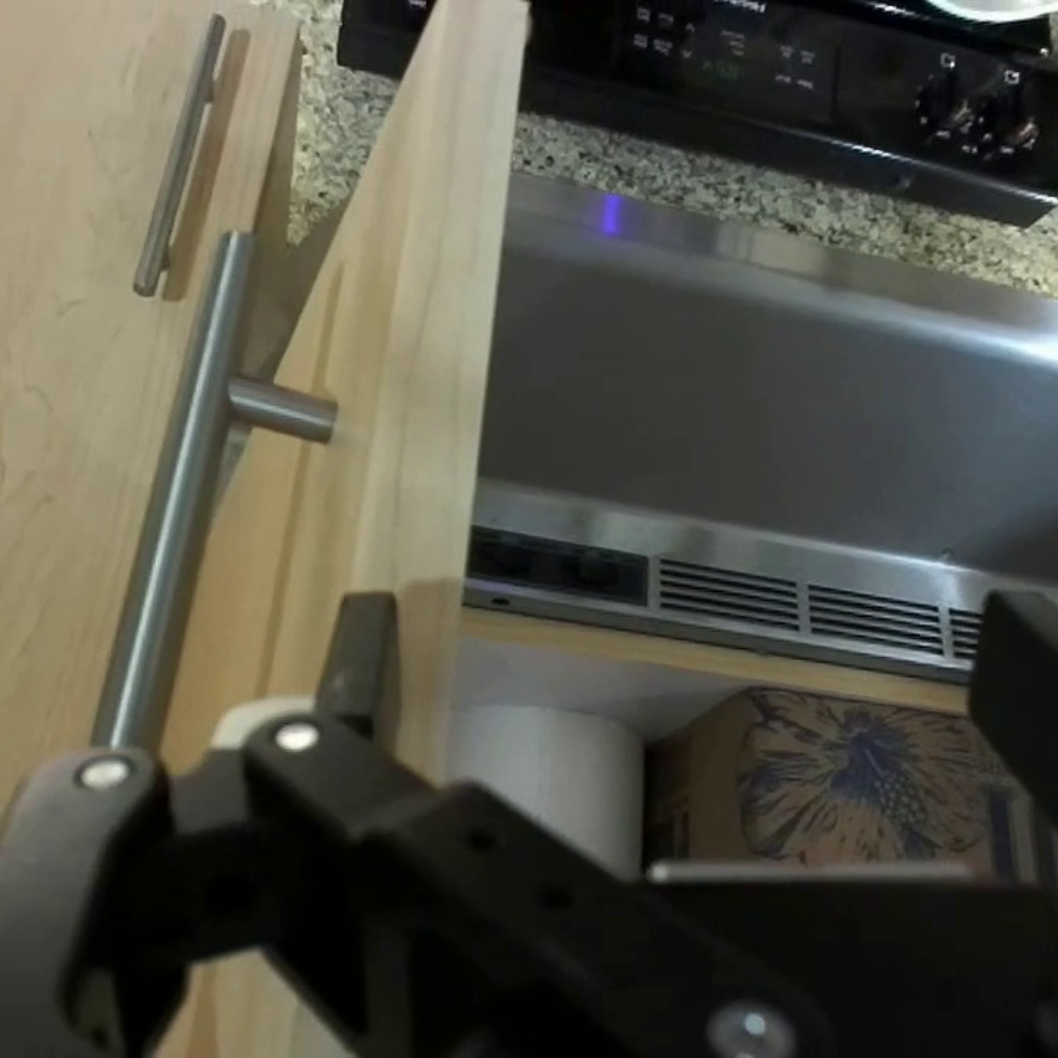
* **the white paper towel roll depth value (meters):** 0.700
